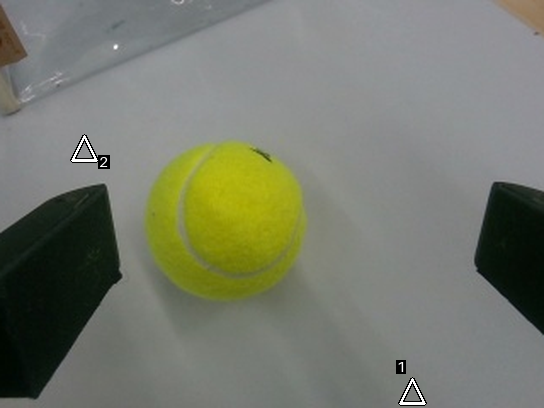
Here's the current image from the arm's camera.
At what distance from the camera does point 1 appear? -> About 15.9 cm.
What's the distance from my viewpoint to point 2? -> About 21.1 cm.
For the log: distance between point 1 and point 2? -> About 21.0 cm.
